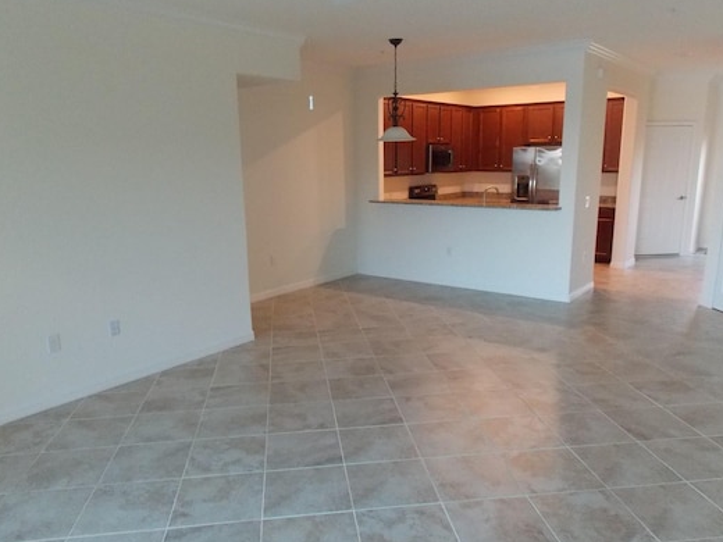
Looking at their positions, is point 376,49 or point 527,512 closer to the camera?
point 527,512

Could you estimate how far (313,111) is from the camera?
21.8 ft

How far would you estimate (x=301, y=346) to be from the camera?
474 centimetres

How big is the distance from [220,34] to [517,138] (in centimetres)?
528

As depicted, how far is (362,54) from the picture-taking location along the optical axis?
19.9 feet

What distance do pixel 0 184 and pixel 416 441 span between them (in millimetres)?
2858

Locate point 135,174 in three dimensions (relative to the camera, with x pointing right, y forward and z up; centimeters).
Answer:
(-161, 397, 68)

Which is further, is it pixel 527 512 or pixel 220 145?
pixel 220 145

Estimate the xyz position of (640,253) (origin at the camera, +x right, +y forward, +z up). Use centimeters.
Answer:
(425, 847, 26)

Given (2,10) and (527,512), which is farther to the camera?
(2,10)

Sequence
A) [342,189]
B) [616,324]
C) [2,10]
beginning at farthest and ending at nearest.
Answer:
[342,189] > [616,324] > [2,10]

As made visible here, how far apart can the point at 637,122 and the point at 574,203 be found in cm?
250

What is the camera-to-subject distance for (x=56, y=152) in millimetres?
3527

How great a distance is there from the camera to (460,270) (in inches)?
266

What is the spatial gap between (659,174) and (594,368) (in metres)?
5.24

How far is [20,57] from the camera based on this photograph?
3.32 metres

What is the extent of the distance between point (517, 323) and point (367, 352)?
1.62 metres

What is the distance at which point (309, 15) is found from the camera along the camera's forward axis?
4.31m

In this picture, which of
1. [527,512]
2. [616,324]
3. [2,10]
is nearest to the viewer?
[527,512]

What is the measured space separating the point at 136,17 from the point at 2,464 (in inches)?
116

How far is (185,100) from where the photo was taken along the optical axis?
13.8ft

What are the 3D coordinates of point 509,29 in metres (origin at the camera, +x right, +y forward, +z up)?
(1.27, 4.83, 2.06)

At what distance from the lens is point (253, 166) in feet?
19.6
